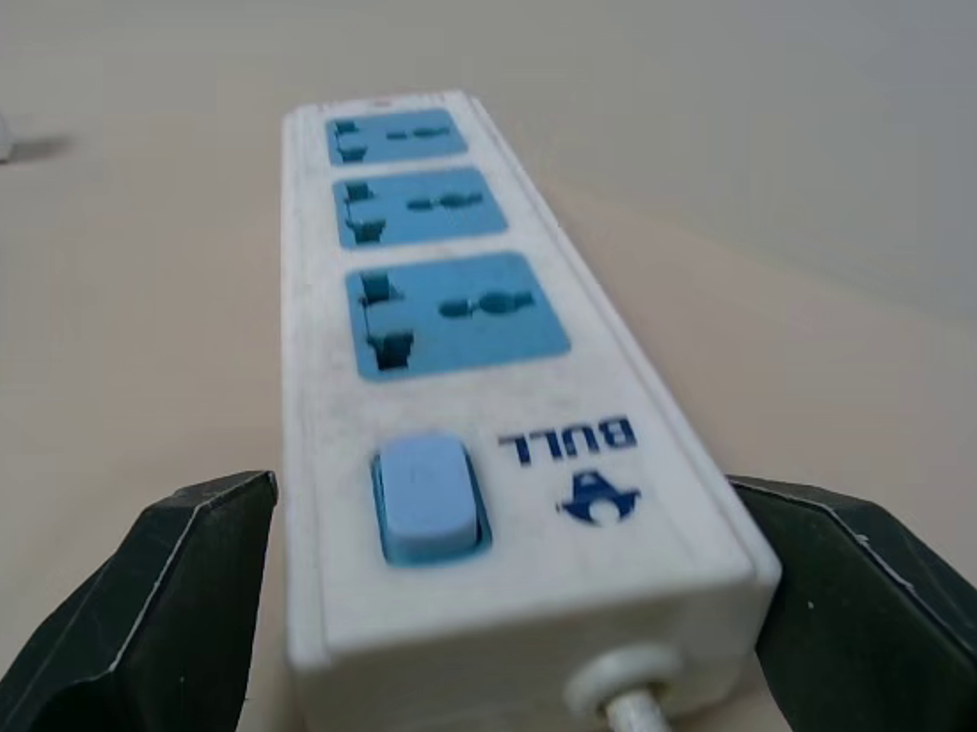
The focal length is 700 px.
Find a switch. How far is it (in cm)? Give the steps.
Position in the image: (421, 471)
Endpoints: (376, 505), (475, 490)
Size in the image = √((475 − 376)² + (505 − 490)²) = 100 px
True size ≈ 1.1 cm
Depth = focal length × true size ÷ size in the image = 700 × 1.1 ÷ 100 = 7.7 cm
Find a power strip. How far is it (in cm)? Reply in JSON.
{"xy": [521, 546], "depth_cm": 7.8}
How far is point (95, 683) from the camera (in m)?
0.057
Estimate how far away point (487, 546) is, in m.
0.078
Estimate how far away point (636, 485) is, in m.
0.085
